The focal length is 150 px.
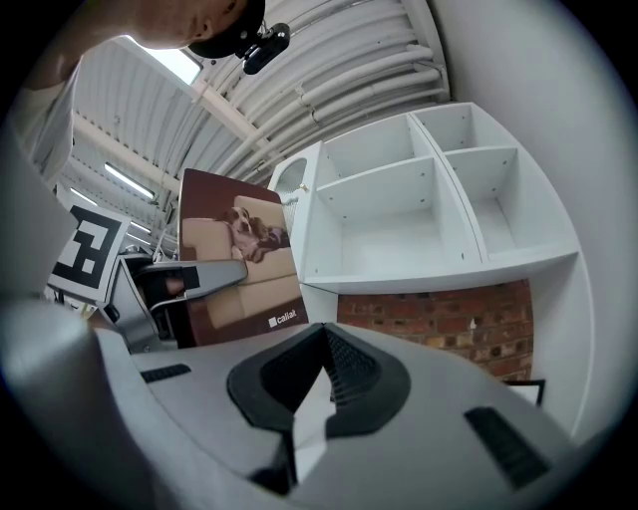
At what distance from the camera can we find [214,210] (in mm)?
155

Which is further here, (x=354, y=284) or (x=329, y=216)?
(x=329, y=216)

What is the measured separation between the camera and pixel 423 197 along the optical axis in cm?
46.1

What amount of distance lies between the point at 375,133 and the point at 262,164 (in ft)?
4.348

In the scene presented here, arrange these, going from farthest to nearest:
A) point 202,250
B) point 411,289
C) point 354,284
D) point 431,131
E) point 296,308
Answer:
1. point 431,131
2. point 411,289
3. point 354,284
4. point 296,308
5. point 202,250

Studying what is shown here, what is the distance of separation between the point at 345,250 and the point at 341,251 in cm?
1.8

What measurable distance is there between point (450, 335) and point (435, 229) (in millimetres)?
374

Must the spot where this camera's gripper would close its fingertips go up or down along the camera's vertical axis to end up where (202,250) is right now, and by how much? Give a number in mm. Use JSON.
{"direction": "up", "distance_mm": 54}

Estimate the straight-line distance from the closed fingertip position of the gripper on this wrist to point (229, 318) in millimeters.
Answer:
99

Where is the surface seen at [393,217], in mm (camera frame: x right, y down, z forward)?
(289, -138, 572)

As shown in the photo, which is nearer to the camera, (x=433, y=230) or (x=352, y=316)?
(x=433, y=230)

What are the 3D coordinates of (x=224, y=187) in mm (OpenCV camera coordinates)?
(-130, -85, 172)

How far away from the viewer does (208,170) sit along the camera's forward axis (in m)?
1.920

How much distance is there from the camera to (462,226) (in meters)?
0.246

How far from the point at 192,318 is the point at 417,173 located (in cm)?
57.0

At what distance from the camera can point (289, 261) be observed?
9.37 inches

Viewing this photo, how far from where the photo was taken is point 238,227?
17.9cm

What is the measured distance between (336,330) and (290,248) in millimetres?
176

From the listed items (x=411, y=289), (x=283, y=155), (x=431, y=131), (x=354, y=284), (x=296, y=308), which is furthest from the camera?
(x=283, y=155)

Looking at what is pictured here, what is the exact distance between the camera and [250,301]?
0.542ft

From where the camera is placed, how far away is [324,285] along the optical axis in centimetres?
39.8

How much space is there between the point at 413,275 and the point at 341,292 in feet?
0.974

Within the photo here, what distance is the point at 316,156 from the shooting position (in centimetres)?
56.9

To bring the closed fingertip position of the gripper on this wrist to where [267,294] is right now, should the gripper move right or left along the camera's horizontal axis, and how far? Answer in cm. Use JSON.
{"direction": "left", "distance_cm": 6.5}

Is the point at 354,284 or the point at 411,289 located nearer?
the point at 354,284

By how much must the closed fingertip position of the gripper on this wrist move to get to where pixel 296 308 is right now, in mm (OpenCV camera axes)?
(-32, 34, 112)

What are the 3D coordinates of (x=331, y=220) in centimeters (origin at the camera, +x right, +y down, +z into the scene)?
(3.7, -12.3, 58.9)
